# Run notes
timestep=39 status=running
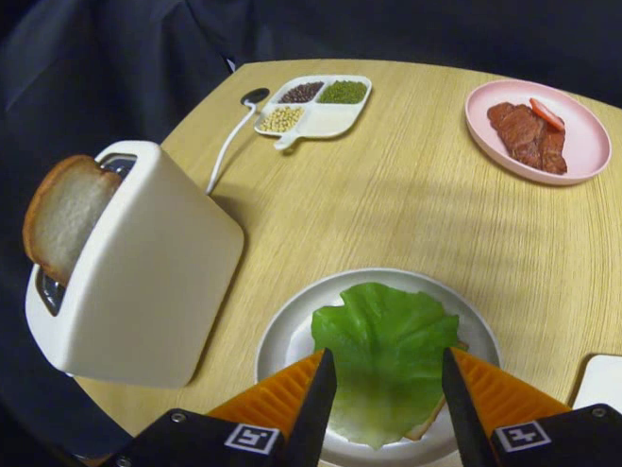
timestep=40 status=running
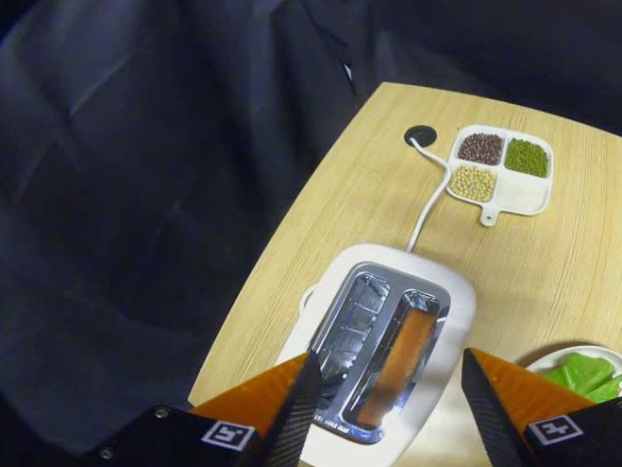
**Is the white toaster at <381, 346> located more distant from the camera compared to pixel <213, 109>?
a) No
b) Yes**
a

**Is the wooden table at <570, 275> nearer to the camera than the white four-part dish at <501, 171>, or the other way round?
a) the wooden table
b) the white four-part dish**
a

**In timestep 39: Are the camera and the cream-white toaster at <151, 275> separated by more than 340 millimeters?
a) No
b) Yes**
a

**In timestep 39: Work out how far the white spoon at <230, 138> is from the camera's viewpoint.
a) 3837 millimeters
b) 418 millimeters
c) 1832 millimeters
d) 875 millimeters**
b

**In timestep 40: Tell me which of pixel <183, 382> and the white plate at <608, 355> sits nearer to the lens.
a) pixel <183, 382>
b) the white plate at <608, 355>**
b

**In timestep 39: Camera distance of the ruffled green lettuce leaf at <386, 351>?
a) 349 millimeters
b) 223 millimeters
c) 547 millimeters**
b

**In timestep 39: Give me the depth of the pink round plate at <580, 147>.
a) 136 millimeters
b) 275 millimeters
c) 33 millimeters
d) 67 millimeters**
b

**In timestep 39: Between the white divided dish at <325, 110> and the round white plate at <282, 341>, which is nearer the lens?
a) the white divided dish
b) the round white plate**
b

